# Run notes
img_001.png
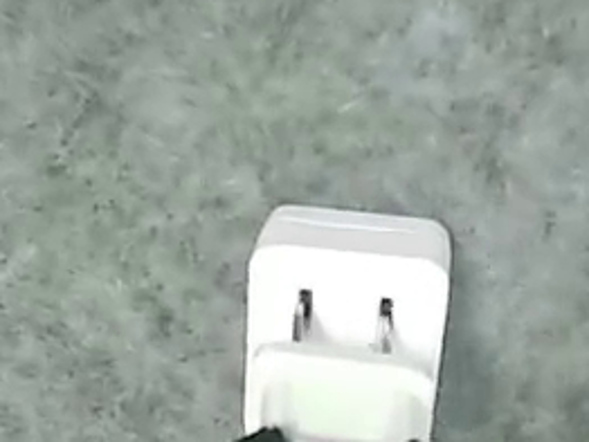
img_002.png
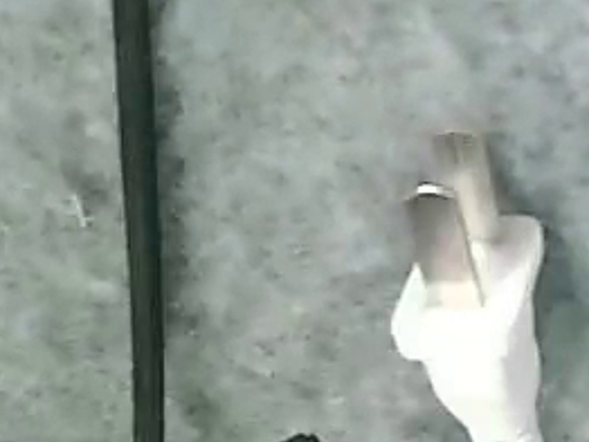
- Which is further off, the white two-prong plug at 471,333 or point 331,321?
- point 331,321
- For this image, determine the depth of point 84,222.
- roughly 14.8 cm
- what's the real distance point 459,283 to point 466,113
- roughly 2.1 cm
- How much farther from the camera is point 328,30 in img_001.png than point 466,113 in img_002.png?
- 3.1 cm
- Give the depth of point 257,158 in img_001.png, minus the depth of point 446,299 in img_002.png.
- 4.2 cm
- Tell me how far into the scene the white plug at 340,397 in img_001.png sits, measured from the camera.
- roughly 13.6 cm
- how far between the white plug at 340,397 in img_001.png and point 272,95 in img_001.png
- roughly 5.1 cm
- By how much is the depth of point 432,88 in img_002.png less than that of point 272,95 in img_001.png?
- 3.5 cm
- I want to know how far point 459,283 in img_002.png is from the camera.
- roughly 12.3 cm
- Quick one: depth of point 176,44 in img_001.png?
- roughly 16.0 cm
